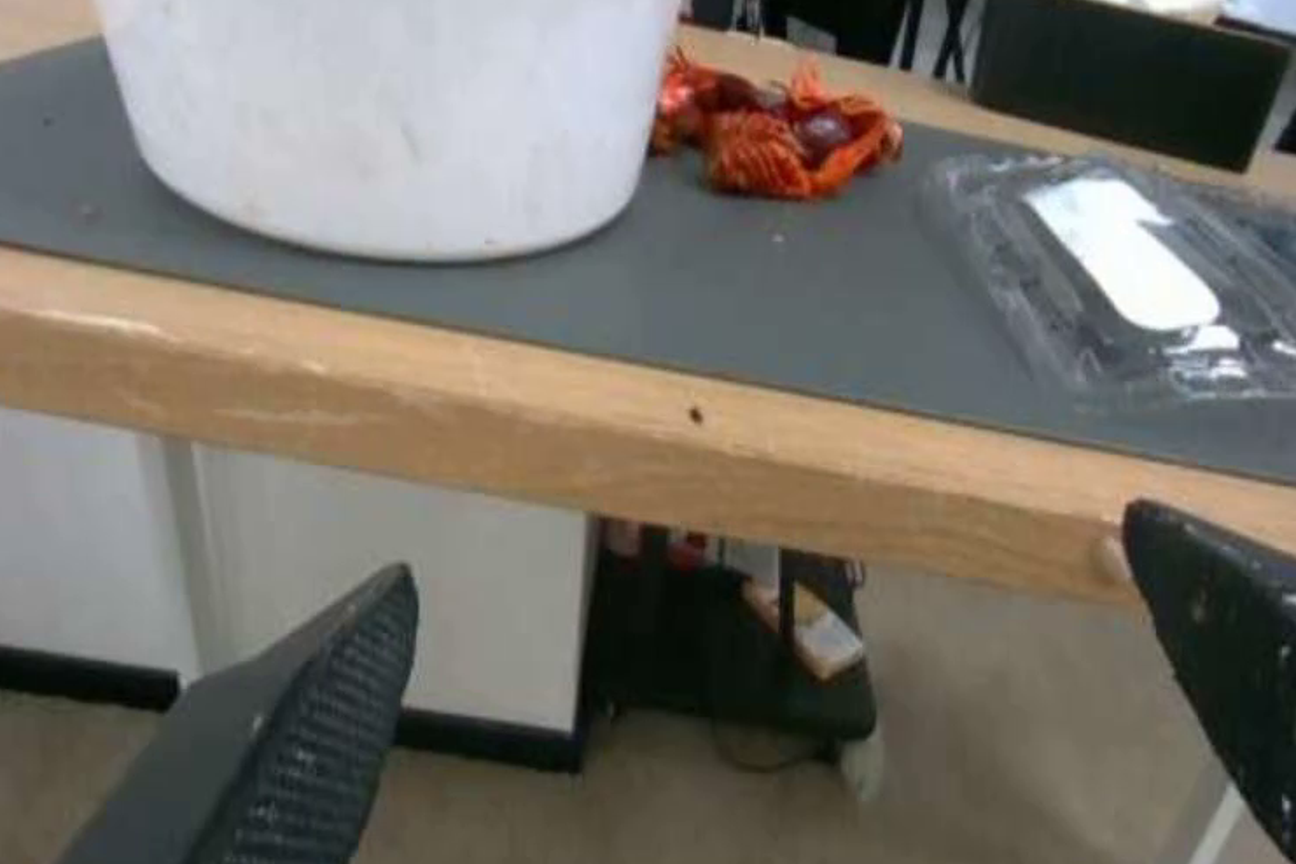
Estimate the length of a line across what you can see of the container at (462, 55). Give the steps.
True span ≈ 17.1 cm
Edge pixels: (111, 55), (661, 55)
Span in pixels = 661 − 111 = 550 px
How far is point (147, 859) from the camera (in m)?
0.069
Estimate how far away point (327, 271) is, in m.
0.260
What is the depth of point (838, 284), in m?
0.325
